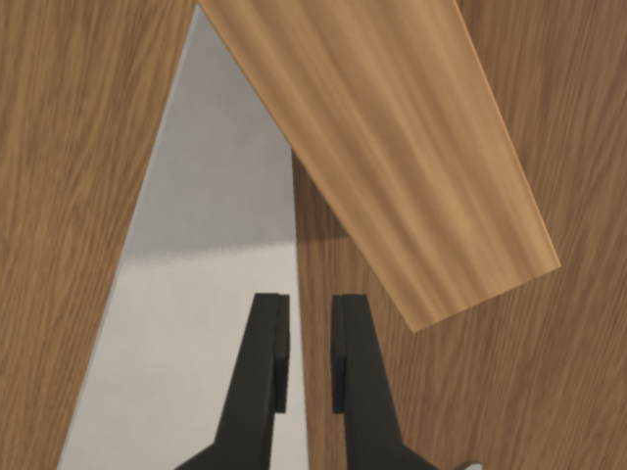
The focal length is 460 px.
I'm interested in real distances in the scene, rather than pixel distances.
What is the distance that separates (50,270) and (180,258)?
1228mm

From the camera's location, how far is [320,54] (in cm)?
10.2

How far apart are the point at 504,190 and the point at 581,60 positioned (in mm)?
84

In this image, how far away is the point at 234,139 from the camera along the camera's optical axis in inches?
7.00

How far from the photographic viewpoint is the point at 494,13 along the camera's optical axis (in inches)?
6.21

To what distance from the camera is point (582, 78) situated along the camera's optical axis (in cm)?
16.9

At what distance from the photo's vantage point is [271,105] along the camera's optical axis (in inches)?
4.23

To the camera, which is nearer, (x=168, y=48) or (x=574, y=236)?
(x=574, y=236)

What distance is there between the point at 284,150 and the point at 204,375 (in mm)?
129

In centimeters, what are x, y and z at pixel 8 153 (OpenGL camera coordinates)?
(-71.1, 19.1, -108.2)

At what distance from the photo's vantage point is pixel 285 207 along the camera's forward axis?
0.193 m

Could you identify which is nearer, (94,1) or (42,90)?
(94,1)

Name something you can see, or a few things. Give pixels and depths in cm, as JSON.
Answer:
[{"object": "block", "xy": [397, 142], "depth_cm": 11.3}]

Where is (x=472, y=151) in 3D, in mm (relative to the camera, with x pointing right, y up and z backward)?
(39, 21, -114)

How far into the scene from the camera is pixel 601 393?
252 millimetres

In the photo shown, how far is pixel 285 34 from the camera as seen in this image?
10.0cm

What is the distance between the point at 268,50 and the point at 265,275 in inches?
4.85

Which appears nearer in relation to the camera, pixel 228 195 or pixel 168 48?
pixel 228 195
